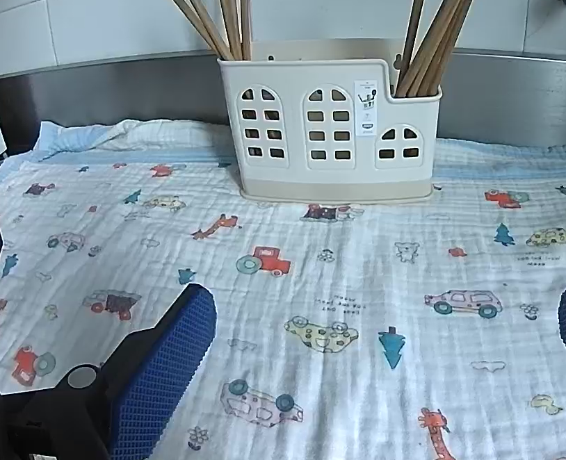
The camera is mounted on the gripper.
For the point at x=318, y=189 versus the point at x=149, y=178, closer to the camera is the point at x=318, y=189.
Depth comparison of the point at x=438, y=140 and the point at x=247, y=131: the farther is the point at x=438, y=140.
The point at x=149, y=178 and the point at x=228, y=201 are 12 cm apart.
Between the point at x=228, y=201 and the point at x=375, y=420, the one that lies farther from the camera is the point at x=228, y=201.
The point at x=271, y=234 is at a depth of 38 cm.
The straight-line distance between the point at x=438, y=140 and the point at x=318, y=189 is 17 cm.
A string stretched from the point at x=247, y=131 to the point at x=271, y=234 would measure 10 cm.
